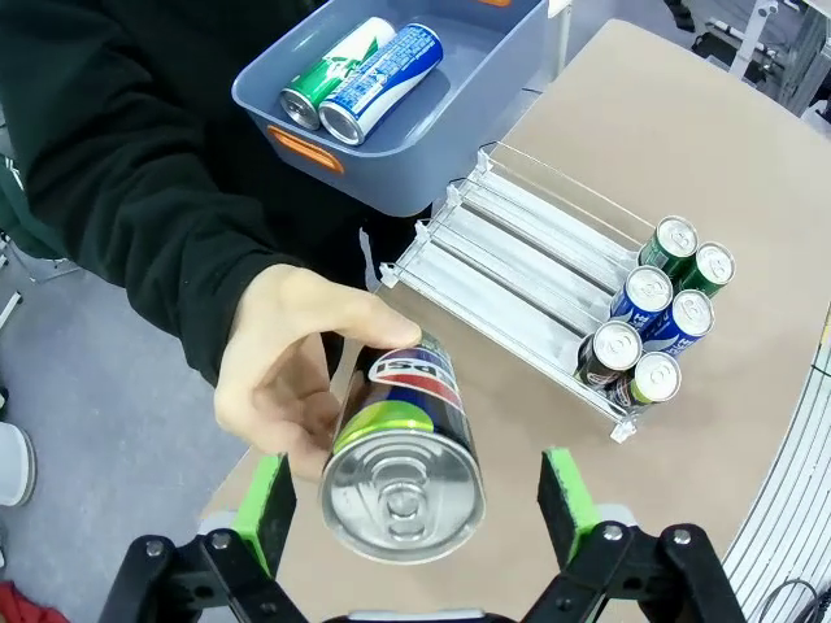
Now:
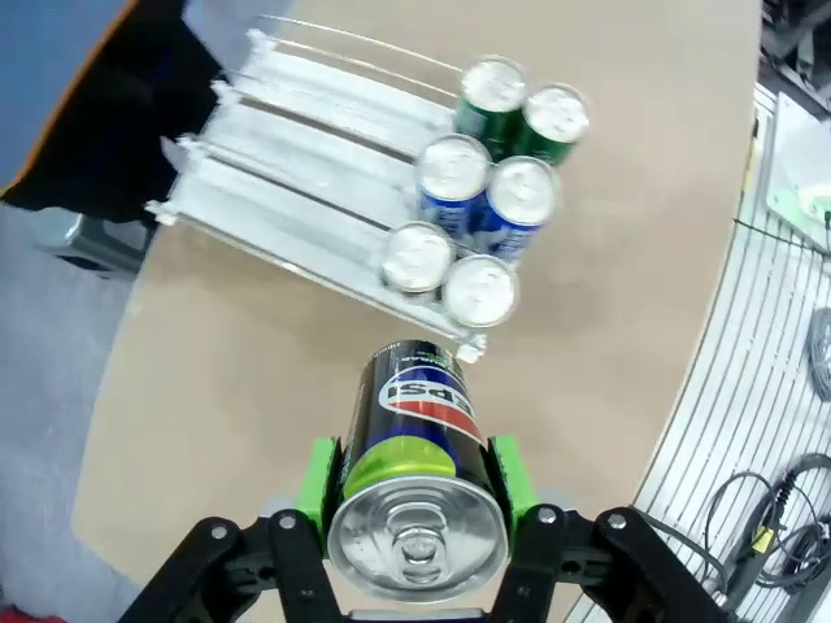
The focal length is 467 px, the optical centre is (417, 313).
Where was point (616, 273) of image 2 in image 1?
[727, 390]
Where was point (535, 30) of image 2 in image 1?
[687, 196]
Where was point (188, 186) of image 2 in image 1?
[412, 260]
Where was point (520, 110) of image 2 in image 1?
[691, 257]
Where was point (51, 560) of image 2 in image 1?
[75, 562]
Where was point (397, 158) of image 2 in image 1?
[582, 278]
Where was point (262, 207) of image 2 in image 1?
[474, 292]
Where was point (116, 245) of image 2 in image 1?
hidden
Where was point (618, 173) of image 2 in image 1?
[736, 315]
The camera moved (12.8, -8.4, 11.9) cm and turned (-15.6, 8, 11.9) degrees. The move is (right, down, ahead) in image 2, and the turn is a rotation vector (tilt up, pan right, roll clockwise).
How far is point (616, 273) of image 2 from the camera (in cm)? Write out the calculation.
Match in image 1: (727, 390)
Lens distortion: too large to triangulate
Depth by eye: about 44.9 cm
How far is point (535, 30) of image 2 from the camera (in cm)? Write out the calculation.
Match in image 1: (687, 196)
Lens distortion: too large to triangulate
Depth by eye: about 46.8 cm
